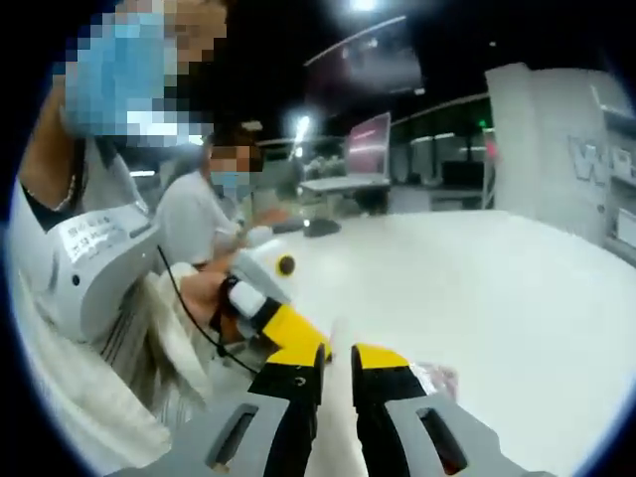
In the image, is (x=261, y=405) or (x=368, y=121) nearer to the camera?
(x=261, y=405)

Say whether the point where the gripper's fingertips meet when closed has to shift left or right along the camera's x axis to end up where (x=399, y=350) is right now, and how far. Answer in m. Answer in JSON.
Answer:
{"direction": "right", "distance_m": 0.055}

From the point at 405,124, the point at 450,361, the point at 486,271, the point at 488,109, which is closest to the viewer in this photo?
the point at 450,361

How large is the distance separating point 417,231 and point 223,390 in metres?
0.563

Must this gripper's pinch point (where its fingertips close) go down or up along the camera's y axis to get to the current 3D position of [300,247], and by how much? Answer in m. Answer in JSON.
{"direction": "up", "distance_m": 0.051}

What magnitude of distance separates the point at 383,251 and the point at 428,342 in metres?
0.256

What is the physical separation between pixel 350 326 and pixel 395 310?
61mm

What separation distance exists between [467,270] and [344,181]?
56.5cm

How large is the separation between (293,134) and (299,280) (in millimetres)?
4179

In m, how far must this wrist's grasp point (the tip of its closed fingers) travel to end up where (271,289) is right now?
0.075

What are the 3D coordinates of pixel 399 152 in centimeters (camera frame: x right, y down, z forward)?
(151.1, -205.3, 413.9)

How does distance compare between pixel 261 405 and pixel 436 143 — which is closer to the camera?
pixel 261 405

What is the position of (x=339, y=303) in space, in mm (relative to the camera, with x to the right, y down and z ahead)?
(10, 74, 262)

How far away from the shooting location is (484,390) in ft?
0.363

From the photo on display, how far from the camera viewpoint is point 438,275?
31.2 centimetres

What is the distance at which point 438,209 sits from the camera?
2.191m

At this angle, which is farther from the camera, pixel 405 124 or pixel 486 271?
pixel 405 124

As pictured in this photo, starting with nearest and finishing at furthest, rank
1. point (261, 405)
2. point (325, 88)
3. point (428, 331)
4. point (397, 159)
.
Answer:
point (261, 405) < point (428, 331) < point (325, 88) < point (397, 159)

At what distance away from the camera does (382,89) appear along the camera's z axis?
565 millimetres

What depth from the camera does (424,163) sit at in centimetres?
366.3

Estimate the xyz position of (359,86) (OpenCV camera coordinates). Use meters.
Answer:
(0.106, -0.599, 0.623)

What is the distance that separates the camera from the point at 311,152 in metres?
3.966

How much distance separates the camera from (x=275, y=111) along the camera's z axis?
348.7 centimetres

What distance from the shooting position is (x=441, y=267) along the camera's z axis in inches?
13.19

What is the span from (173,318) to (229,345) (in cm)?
6.5

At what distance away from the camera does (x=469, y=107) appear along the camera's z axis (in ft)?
7.875

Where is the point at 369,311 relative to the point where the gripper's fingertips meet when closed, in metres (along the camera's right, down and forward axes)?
(0.034, 0.024, 0.115)
